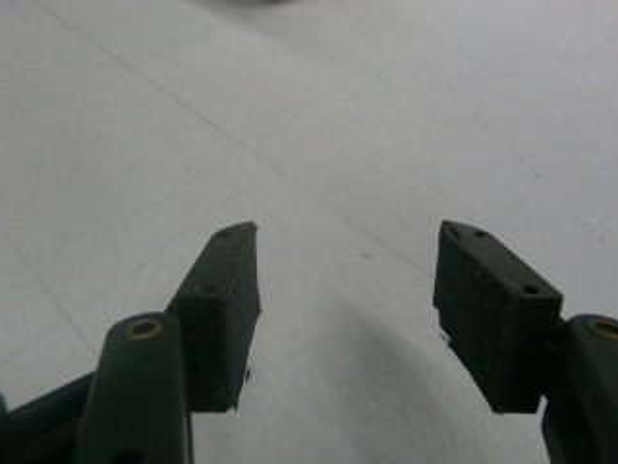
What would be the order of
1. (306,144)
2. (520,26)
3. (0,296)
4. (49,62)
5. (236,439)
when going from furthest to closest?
(520,26) > (49,62) > (306,144) > (0,296) > (236,439)

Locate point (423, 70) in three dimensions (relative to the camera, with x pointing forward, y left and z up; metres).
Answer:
(0.218, -0.060, 0.084)

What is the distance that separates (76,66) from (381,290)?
0.645 feet

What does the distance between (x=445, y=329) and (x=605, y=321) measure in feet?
0.111

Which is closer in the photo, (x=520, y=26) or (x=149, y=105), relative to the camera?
(x=149, y=105)

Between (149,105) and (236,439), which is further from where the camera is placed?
(149,105)

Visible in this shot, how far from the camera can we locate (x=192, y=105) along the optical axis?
199mm

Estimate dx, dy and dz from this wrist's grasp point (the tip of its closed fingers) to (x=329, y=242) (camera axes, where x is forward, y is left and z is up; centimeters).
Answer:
(4.0, 0.2, 0.2)

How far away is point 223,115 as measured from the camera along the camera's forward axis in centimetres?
19.5

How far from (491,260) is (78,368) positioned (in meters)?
0.118

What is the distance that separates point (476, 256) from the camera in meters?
0.081

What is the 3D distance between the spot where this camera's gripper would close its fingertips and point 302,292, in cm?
3.3

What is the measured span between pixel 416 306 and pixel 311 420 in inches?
1.93

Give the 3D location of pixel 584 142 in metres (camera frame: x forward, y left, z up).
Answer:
(0.187, -0.124, 0.040)

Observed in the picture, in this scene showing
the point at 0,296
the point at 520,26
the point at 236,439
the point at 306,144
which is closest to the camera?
the point at 236,439

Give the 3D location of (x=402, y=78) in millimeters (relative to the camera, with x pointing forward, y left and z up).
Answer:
(214, -48, 78)

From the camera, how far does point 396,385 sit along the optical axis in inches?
4.81

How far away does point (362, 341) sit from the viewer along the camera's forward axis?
13.0 cm

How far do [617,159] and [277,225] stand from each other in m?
0.150

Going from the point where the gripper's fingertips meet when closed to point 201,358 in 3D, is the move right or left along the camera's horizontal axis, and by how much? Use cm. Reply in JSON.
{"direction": "left", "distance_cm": 2.7}

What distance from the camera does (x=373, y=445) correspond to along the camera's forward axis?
0.113 meters

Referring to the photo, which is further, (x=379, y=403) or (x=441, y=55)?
(x=441, y=55)

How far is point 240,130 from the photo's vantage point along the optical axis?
189 mm

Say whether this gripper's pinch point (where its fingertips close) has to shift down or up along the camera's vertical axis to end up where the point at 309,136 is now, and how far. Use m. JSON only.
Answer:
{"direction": "up", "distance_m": 0.049}

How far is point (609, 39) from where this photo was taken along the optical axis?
0.783 ft

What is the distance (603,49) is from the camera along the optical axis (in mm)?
232
